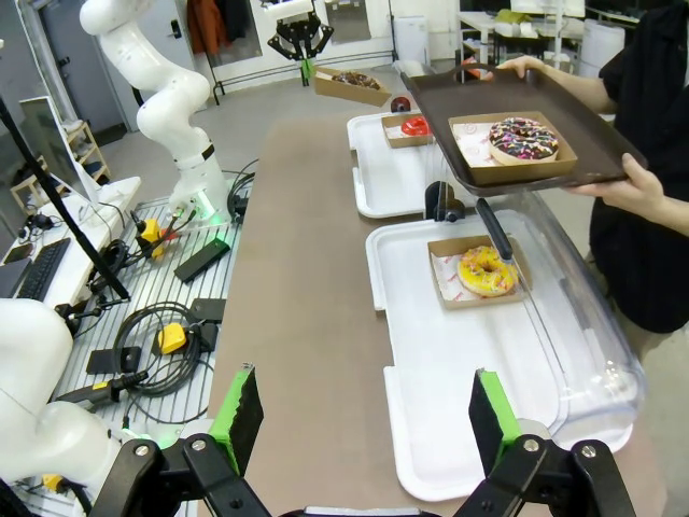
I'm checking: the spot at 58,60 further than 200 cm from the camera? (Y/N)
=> Y
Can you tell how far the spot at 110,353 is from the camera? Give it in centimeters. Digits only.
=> 77
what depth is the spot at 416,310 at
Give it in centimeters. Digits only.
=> 58
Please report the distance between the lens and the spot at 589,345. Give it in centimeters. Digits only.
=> 33
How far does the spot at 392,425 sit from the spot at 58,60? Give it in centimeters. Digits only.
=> 494
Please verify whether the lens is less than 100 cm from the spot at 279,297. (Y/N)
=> Y
